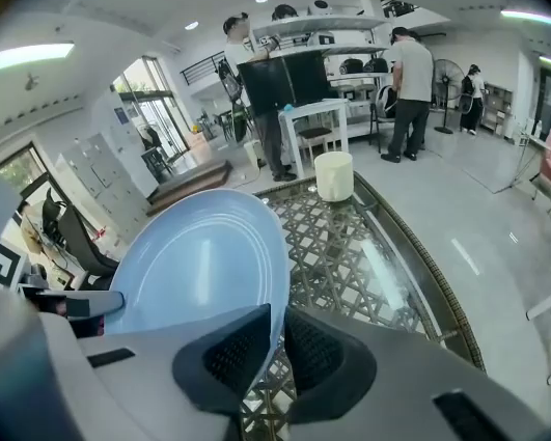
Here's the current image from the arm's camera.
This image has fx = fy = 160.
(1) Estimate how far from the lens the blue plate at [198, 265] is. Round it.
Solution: 18 cm
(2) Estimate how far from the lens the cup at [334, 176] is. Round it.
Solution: 30 cm
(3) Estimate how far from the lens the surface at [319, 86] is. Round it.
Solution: 117 cm
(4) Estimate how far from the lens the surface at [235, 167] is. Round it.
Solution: 273 cm
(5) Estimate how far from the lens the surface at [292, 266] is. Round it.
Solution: 28 cm
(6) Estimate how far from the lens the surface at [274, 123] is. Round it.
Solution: 142 cm
